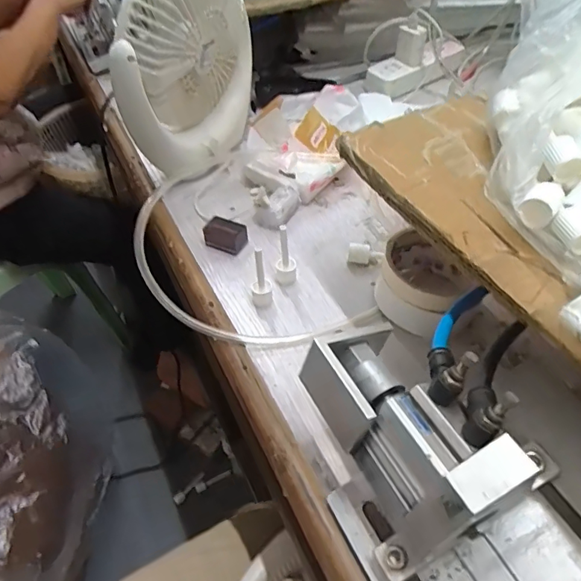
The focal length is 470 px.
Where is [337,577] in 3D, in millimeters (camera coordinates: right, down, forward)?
(28, 171, 279)

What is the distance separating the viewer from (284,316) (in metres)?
0.423

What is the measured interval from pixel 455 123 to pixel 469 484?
0.262 meters

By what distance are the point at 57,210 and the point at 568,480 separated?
88.9 centimetres

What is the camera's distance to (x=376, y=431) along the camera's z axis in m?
0.263

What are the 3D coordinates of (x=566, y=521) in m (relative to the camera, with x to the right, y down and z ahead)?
(0.147, 0.123, 0.252)

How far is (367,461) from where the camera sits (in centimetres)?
26.3

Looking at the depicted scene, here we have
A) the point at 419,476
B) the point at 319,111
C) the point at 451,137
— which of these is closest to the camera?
the point at 419,476

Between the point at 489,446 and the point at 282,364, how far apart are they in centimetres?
19.4

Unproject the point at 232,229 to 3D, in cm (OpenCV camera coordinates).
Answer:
(-5.9, -6.1, 47.7)

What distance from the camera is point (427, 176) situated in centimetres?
32.5

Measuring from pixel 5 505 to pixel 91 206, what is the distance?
547 millimetres

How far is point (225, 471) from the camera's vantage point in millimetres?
1024

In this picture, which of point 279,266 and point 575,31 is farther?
point 279,266

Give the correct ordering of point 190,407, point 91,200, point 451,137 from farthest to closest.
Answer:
point 190,407
point 91,200
point 451,137

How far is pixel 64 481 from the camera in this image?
0.633m

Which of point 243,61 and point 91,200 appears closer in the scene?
point 243,61

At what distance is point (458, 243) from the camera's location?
0.274 m

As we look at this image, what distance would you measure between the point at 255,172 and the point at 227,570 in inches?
16.46

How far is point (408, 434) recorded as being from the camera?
0.788 ft

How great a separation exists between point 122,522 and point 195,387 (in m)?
0.323

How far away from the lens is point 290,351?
15.51 inches

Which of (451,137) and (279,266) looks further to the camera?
(279,266)
